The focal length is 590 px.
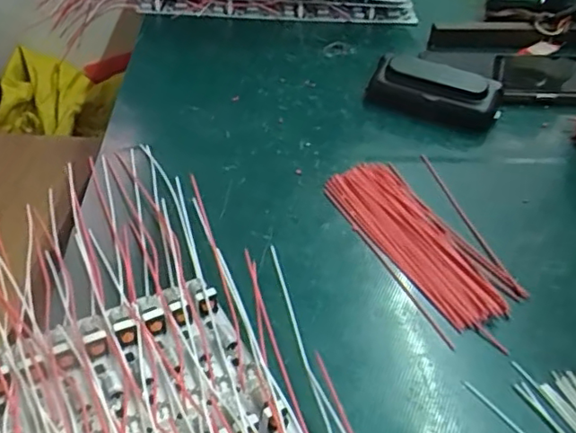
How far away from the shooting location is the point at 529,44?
58.7 centimetres

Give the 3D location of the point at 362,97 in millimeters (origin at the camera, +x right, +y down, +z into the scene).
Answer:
(65, -103, 510)

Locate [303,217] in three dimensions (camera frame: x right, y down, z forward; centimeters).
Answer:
(1.0, 0.1, 38.9)

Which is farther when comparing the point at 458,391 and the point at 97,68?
the point at 97,68

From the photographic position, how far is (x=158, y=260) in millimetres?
339

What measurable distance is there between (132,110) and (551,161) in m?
0.327

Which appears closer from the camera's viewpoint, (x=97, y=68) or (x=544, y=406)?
(x=544, y=406)

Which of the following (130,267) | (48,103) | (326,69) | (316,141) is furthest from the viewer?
(48,103)

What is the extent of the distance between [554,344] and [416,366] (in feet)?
0.263

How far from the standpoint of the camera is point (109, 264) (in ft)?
1.116

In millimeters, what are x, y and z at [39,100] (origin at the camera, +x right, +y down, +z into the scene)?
(-603, -281, 1423)

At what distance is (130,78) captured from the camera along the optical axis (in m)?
0.498

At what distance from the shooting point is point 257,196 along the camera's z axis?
15.76 inches

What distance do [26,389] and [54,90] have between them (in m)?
1.318

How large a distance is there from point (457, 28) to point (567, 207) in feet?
0.820

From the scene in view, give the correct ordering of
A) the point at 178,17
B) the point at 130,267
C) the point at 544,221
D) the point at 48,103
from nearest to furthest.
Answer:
the point at 130,267 < the point at 544,221 < the point at 178,17 < the point at 48,103

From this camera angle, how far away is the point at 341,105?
0.499 metres

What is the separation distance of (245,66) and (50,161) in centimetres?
34.1

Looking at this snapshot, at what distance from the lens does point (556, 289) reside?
354mm

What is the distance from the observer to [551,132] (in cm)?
47.9

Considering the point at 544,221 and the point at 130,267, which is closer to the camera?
the point at 130,267

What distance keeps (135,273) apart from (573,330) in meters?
0.250

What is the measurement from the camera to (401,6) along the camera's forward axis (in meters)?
0.616
